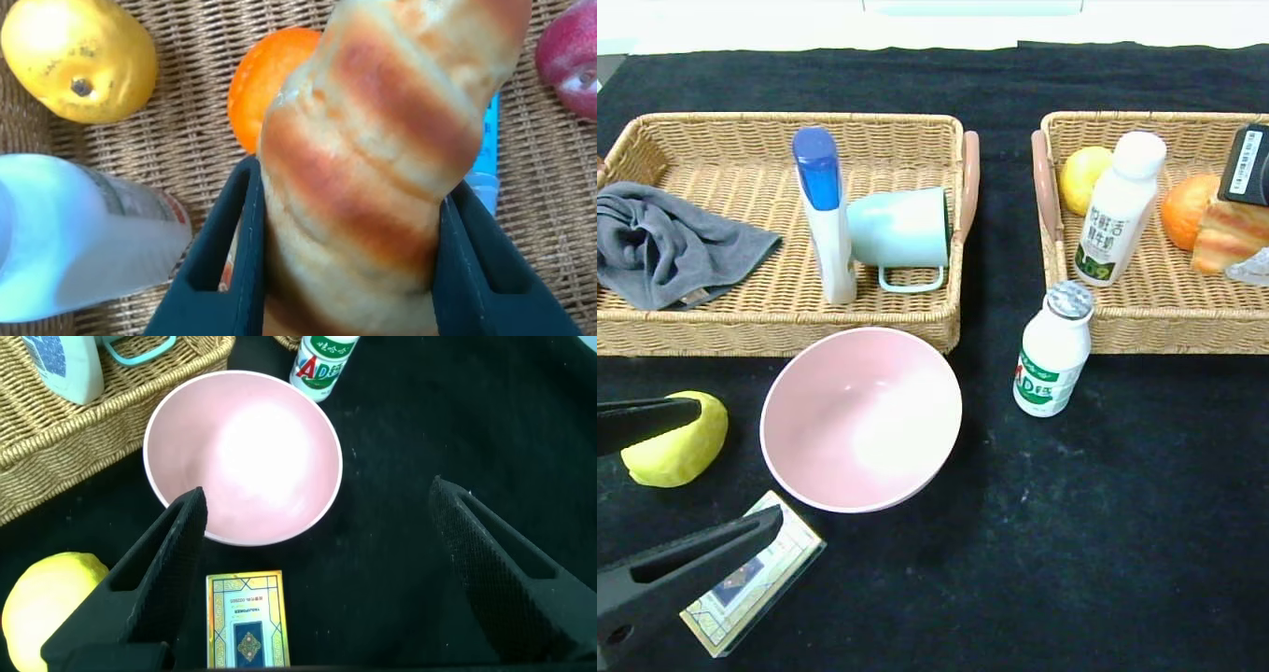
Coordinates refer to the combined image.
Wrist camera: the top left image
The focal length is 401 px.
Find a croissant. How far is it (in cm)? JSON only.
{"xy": [383, 144], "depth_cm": 8.4}
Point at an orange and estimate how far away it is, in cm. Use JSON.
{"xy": [266, 76], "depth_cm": 18.0}
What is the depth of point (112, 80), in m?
0.204
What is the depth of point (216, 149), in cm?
24.6
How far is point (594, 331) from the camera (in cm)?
21.5
